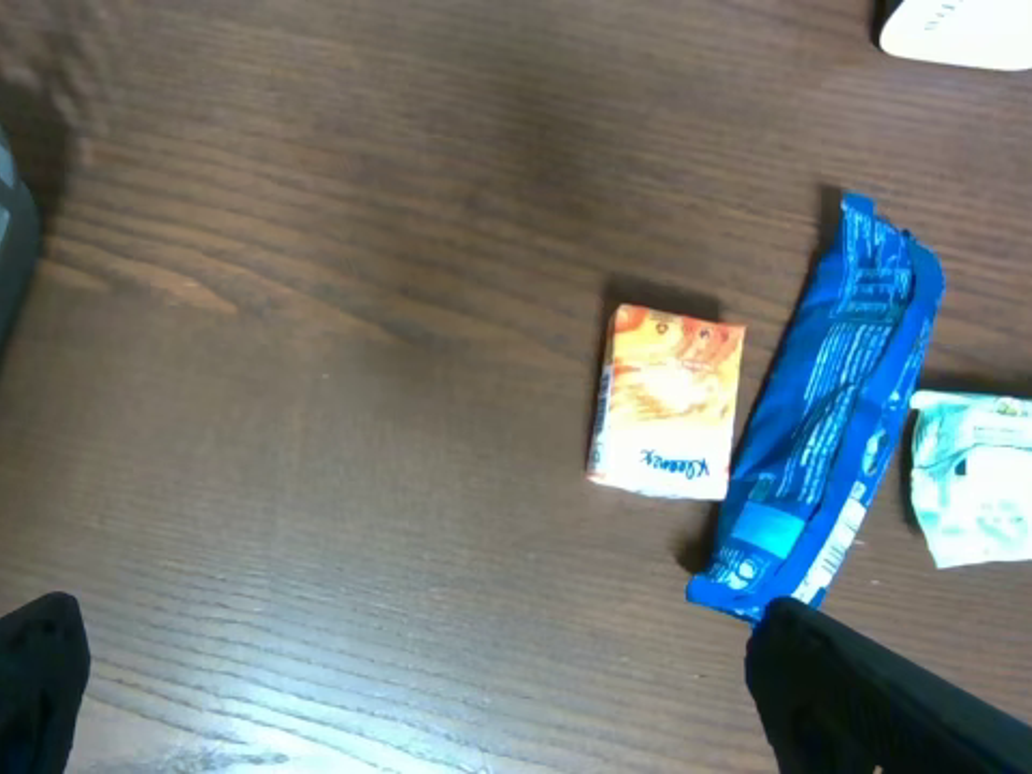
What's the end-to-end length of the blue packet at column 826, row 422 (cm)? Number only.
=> 17.8
